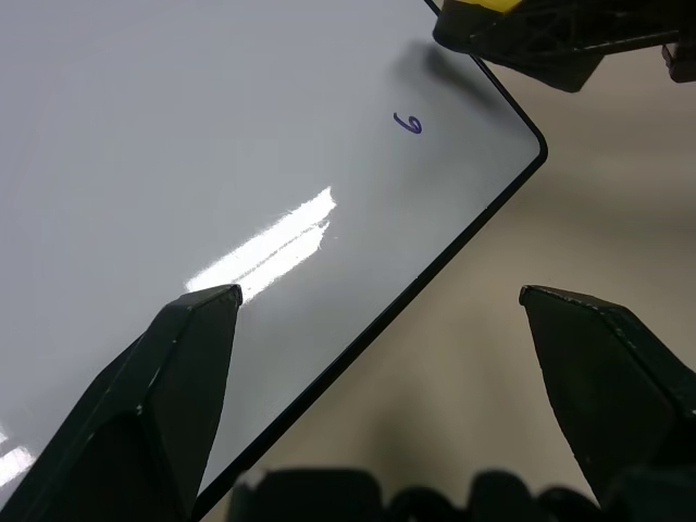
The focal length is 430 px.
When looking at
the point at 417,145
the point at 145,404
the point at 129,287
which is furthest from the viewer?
the point at 417,145

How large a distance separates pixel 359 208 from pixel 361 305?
33mm

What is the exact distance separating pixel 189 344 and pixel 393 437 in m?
0.07

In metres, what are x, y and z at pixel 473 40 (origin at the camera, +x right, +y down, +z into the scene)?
(0.045, -0.079, 0.152)

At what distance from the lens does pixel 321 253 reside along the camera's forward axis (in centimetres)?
13.1

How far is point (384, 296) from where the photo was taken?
13.2 centimetres

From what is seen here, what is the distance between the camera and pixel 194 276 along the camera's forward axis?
11.7 centimetres

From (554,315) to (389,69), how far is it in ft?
0.41

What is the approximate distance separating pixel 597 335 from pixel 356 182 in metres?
0.09

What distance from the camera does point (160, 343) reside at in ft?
0.22

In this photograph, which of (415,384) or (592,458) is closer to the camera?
(592,458)

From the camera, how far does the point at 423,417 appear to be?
0.13 meters

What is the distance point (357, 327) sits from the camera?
0.414 ft

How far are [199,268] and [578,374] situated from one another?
9.4 centimetres

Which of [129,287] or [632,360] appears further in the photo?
[129,287]

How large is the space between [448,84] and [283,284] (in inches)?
4.56

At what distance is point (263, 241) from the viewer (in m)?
0.13

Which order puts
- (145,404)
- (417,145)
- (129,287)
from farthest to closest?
1. (417,145)
2. (129,287)
3. (145,404)

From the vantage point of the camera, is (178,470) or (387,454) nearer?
(178,470)

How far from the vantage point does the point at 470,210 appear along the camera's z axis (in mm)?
157

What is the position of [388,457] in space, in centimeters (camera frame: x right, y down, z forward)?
(1.2, 5.6, 12.2)

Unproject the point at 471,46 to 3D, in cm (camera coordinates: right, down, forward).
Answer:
(4.5, -7.8, 15.4)

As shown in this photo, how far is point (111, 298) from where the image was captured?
0.355ft
